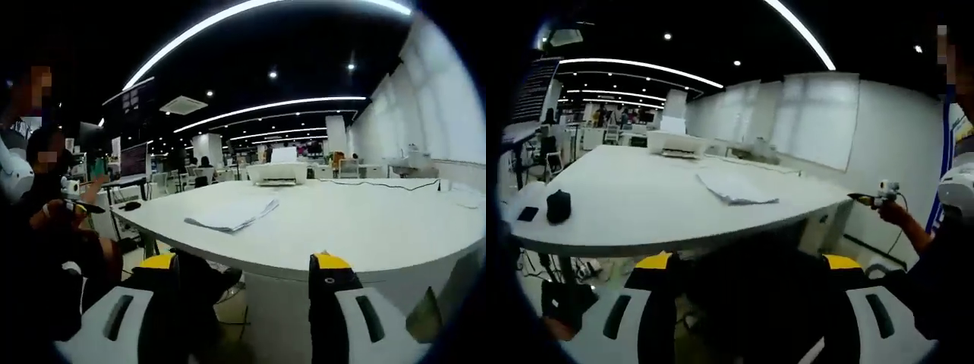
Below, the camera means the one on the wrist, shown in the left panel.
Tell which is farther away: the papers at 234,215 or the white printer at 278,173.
The white printer

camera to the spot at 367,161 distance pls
398.9 centimeters

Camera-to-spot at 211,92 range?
316.0 centimeters

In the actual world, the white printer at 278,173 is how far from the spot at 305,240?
83.3 centimeters

